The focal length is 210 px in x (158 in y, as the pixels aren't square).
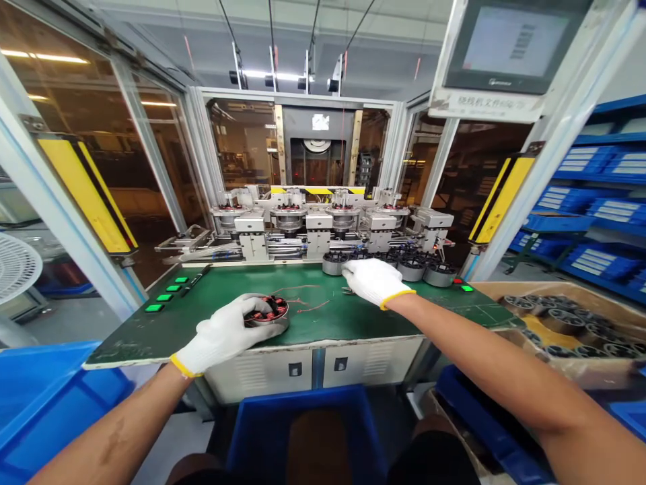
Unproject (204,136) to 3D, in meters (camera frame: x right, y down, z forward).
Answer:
(-0.522, -0.619, 0.939)

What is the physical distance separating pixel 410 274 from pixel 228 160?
726.6 cm

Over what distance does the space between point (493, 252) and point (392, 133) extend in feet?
2.82

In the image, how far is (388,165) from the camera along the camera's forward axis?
3.544 feet

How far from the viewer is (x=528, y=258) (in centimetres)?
236.7

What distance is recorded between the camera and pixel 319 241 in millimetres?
516

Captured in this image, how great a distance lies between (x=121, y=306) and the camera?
49.7cm

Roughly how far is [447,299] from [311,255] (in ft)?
1.11

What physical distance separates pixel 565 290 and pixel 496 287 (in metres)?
0.21

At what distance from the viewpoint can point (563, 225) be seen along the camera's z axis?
1.78m

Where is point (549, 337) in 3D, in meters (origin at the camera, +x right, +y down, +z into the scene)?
(0.574, 0.317, 0.520)

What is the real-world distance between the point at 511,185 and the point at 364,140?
1.27m

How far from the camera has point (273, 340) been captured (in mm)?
343

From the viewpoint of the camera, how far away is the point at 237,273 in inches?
23.11

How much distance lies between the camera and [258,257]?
0.53m

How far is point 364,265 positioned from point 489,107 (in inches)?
16.98

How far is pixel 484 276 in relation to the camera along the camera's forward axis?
58.5 cm

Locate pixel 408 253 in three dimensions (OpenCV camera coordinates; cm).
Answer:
(23.3, 4.0, 56.8)
